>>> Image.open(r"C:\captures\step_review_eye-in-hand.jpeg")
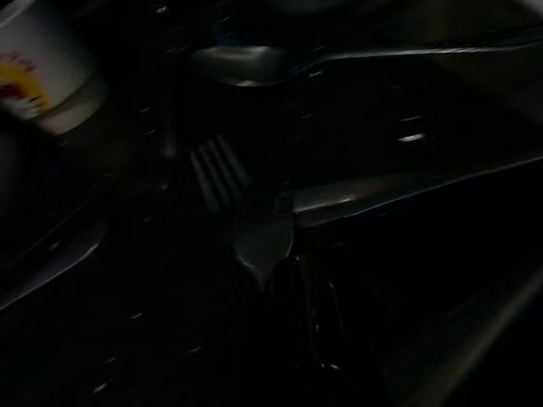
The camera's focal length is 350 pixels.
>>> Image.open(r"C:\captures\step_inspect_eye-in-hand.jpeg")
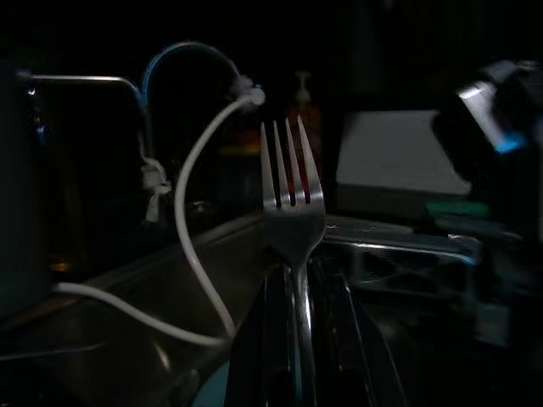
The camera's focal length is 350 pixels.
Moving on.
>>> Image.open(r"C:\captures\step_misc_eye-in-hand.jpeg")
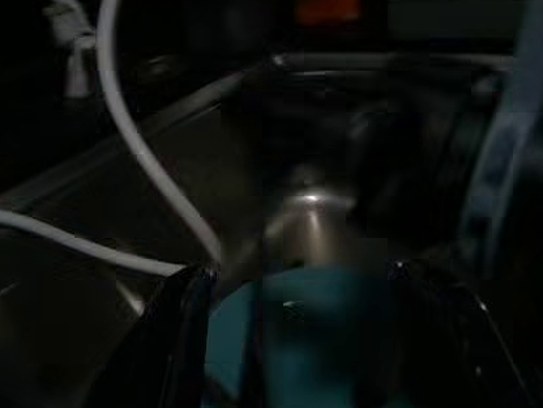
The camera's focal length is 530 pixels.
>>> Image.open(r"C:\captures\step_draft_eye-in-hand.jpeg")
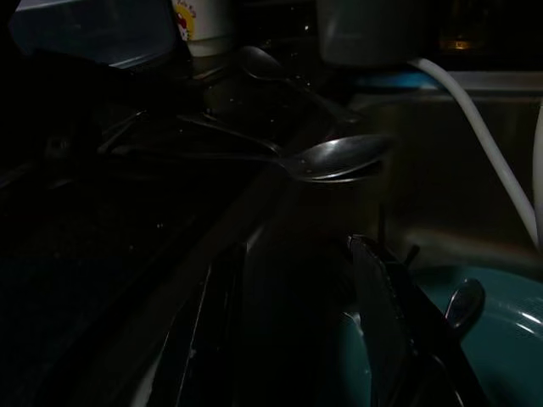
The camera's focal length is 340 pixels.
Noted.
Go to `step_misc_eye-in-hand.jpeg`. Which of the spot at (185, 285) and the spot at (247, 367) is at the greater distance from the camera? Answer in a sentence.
In terms of distance to the camera, between the spot at (185, 285) and the spot at (247, 367) the larger belongs to the spot at (247, 367).
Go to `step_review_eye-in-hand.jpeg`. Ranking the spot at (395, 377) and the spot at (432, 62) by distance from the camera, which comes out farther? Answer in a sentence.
Between the spot at (395, 377) and the spot at (432, 62), the one lying at greater depth is the spot at (432, 62).
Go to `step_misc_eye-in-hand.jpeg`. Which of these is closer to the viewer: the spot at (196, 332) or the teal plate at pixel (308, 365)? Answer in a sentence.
Weighing the spot at (196, 332) against the teal plate at pixel (308, 365) for camera distance, the nearer is the spot at (196, 332).
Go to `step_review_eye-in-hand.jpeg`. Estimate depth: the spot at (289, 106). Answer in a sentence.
The camera is separated from the spot at (289, 106) by 19.1 centimeters.
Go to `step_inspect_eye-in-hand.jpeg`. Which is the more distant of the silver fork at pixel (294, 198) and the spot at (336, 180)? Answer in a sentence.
For the silver fork at pixel (294, 198) versus the spot at (336, 180), the deeper object is the spot at (336, 180).
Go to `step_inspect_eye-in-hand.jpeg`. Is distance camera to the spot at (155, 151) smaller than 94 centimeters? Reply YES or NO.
YES
